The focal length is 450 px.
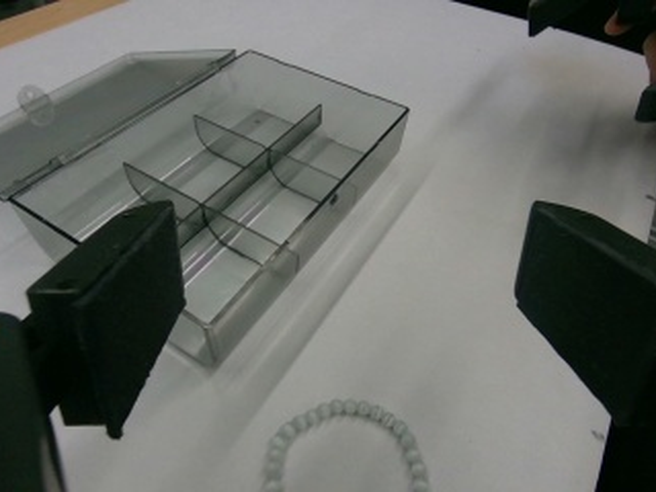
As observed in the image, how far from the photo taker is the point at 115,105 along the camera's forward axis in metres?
0.33

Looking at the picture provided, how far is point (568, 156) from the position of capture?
323 millimetres

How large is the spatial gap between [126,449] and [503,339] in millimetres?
179

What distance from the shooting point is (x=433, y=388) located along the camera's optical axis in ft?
0.67

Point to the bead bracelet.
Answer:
(345, 441)

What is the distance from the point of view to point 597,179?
308mm

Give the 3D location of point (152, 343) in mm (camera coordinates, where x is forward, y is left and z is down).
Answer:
(89, 36, 20)

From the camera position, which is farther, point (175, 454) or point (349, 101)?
point (349, 101)

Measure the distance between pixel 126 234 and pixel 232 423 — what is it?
12.8 cm

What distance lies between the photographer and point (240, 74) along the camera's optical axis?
307mm

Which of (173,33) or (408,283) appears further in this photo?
(173,33)

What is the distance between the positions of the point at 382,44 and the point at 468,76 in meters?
0.09

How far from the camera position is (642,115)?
0.728 ft

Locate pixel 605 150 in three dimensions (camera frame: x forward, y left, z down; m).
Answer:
(0.330, -0.204, -0.070)

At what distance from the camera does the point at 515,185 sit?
0.30 meters

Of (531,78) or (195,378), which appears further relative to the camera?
(531,78)

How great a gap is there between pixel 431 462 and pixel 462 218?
0.480ft

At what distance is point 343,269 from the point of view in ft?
0.80
